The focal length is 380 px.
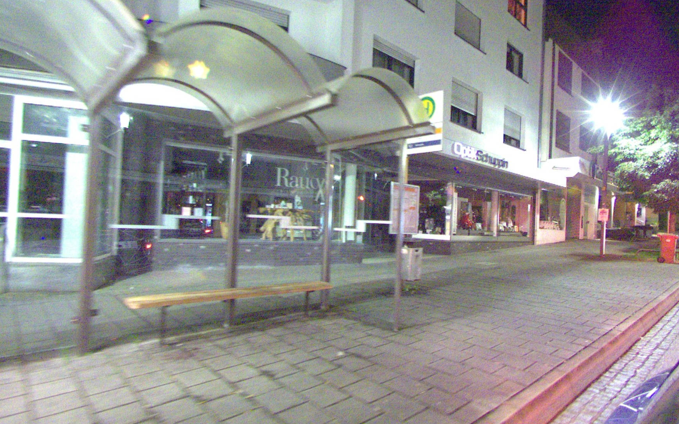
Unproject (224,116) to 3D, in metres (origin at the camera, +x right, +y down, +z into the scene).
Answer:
(-1.42, -1.13, 4.67)

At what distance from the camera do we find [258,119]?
4196 mm

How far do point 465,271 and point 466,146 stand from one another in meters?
3.93

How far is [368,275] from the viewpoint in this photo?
27.4ft

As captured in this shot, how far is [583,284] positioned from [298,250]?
6099 millimetres

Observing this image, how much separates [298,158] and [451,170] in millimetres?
5865

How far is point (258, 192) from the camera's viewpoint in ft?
57.2

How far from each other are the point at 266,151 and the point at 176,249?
2979 mm

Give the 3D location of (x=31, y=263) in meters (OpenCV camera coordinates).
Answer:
(-4.85, 0.79, 5.84)

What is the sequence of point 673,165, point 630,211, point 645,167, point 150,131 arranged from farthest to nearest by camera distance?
point 630,211, point 645,167, point 673,165, point 150,131

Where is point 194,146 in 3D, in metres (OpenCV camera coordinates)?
(-3.41, -1.49, 8.89)

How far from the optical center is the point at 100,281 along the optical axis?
6440mm

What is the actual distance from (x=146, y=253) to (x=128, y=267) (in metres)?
0.63

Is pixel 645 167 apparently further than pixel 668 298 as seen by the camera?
Yes

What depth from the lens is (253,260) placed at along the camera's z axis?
29.6 ft

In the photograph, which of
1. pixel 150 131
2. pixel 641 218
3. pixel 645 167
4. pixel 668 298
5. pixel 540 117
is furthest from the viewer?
pixel 641 218

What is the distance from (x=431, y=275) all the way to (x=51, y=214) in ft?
23.6

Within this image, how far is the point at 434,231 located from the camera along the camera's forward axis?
13.8 metres

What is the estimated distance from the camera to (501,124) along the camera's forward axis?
51.5 ft

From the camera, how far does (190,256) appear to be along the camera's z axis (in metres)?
8.41

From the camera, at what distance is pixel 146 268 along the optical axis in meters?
8.00

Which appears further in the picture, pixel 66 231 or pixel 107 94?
pixel 66 231

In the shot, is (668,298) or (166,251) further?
(166,251)
